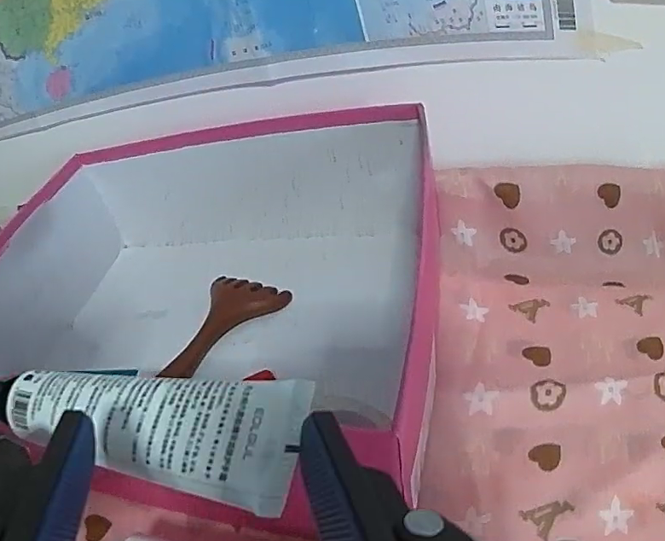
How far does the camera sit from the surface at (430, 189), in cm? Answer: 26.9 cm.
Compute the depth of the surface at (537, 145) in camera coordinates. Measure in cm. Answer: 35.9 cm.
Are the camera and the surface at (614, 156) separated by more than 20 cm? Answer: Yes.
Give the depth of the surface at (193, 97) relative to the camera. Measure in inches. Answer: 15.6 in.
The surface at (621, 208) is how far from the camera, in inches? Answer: 13.4 in.
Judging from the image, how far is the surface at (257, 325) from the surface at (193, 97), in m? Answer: 0.190 m.
